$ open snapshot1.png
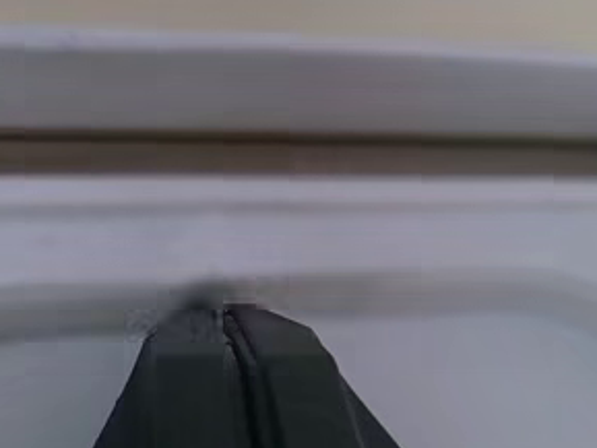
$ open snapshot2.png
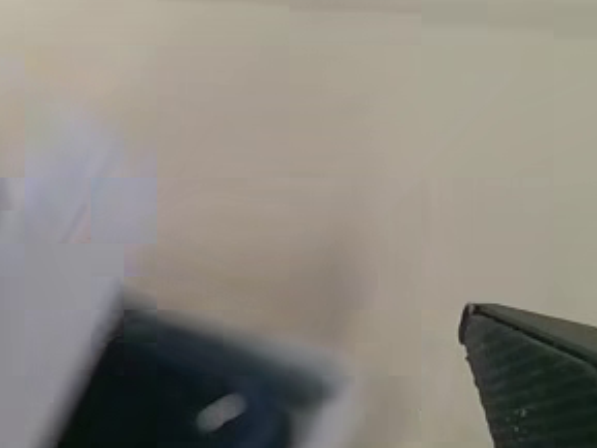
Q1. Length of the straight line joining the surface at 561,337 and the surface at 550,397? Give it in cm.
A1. 0.6 centimetres

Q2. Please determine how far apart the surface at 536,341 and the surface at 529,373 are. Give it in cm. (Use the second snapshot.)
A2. 0.4 centimetres

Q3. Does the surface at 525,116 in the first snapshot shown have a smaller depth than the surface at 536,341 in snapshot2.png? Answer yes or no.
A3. no

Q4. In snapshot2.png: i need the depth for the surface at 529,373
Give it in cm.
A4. 9.2 centimetres

